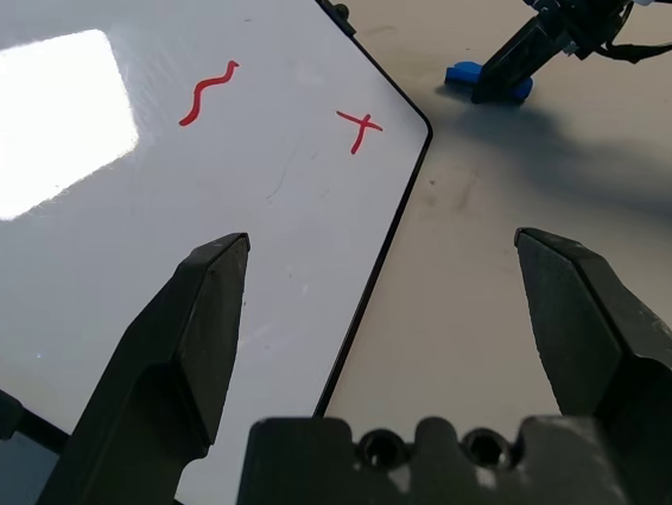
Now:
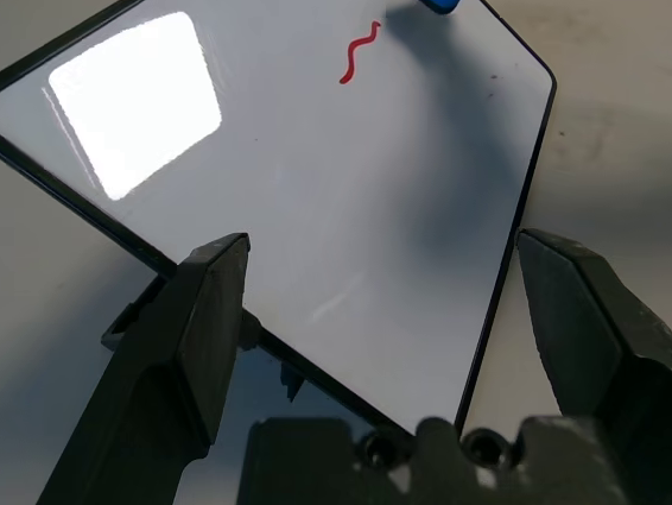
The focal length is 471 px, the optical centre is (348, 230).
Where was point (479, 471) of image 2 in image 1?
on the gripper
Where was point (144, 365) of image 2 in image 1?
on the gripper
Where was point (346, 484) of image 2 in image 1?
on the gripper
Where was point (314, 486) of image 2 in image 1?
on the gripper
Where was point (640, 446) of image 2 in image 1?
on the gripper
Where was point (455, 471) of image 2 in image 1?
on the gripper
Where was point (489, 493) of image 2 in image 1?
on the gripper
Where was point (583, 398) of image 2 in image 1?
on the gripper
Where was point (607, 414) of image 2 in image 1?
on the gripper
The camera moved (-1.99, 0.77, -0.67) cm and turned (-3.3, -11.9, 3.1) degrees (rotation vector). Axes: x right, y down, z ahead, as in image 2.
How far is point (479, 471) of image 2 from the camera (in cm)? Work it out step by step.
In image 1: it moves with the camera, so can't triangulate
Depth ≈ 5.5 cm
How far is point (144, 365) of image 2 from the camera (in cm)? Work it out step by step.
In image 1: it moves with the camera, so can't triangulate
Depth ≈ 8.0 cm
